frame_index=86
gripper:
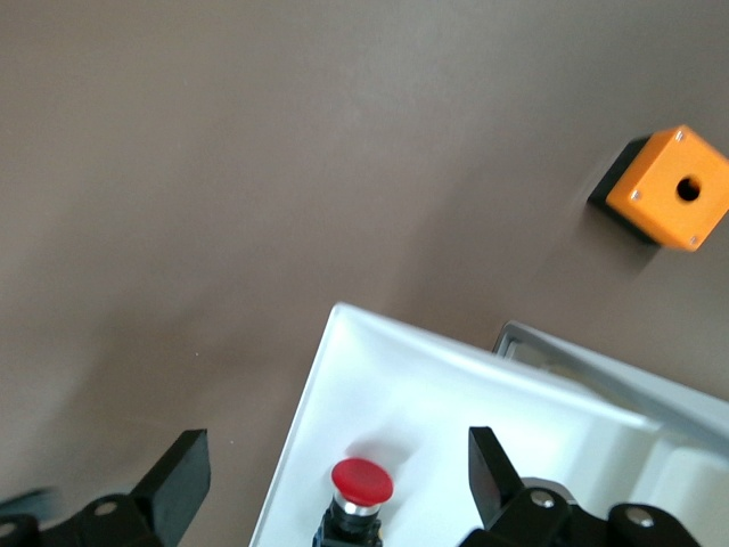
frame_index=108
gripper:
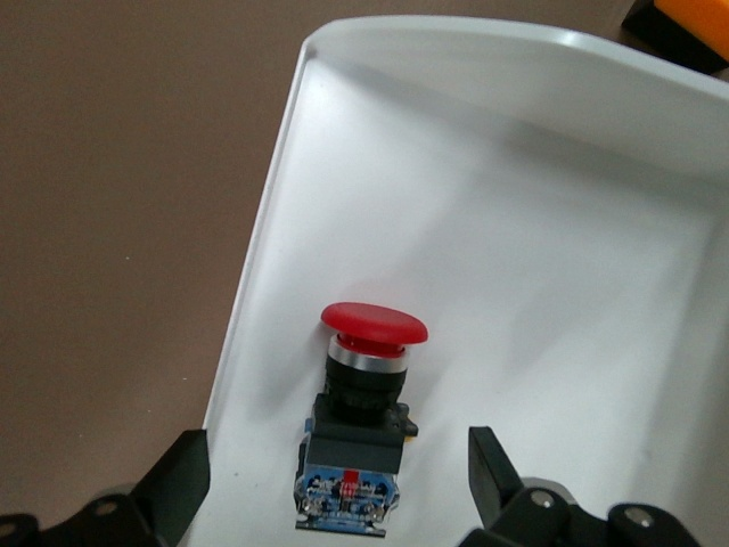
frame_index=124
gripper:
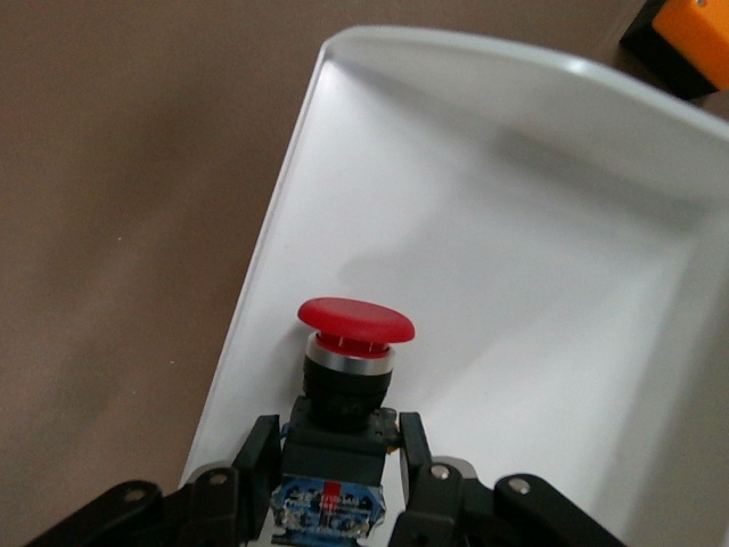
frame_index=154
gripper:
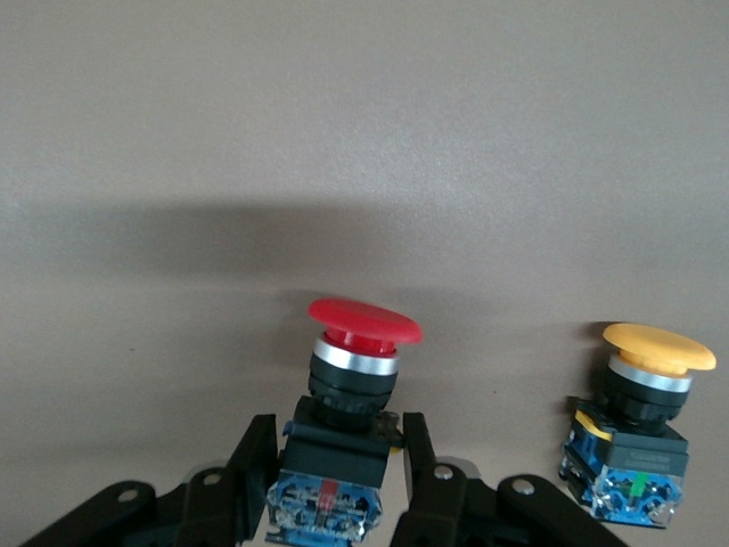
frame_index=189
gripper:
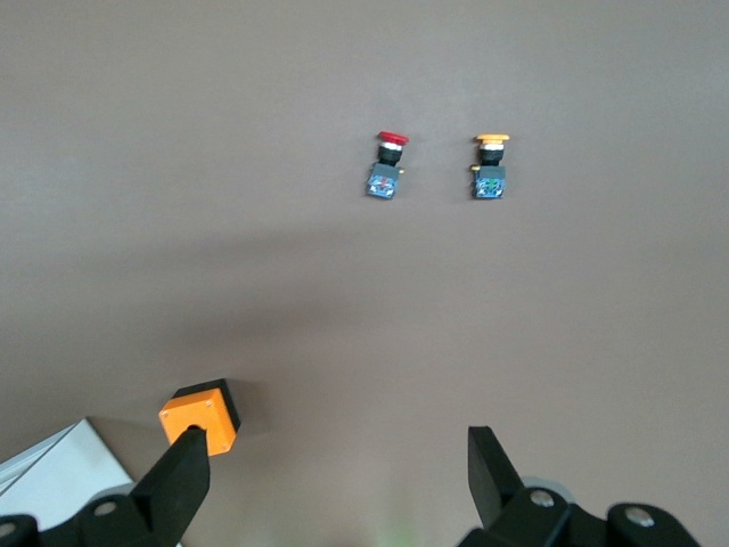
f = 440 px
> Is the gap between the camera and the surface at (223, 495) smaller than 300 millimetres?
No
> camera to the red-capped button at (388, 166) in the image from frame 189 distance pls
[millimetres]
536
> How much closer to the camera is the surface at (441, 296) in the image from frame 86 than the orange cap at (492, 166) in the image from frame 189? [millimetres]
111
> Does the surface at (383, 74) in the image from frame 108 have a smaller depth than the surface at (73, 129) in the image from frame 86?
Yes
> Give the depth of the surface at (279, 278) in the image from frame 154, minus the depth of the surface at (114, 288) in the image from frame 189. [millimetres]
-405
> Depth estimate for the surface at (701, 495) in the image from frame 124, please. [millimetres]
179
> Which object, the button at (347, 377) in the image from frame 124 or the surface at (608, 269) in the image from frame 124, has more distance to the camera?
surface at (608, 269) in the image from frame 124
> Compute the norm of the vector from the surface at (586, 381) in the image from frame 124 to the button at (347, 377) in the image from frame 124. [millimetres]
127
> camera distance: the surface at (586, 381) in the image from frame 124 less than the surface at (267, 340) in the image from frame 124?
No
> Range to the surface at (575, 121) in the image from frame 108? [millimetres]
165
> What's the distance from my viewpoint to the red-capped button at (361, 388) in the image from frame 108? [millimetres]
150
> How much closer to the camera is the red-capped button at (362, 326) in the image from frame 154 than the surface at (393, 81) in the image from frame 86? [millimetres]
257
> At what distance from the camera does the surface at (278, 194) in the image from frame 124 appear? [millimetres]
166
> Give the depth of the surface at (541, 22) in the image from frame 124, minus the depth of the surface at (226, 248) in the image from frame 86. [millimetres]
-83
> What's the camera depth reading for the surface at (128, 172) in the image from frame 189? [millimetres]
553
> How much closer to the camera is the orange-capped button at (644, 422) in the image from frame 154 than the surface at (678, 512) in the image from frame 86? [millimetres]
110
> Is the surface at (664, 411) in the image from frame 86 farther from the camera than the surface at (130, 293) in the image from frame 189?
No
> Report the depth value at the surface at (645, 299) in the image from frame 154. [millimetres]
191
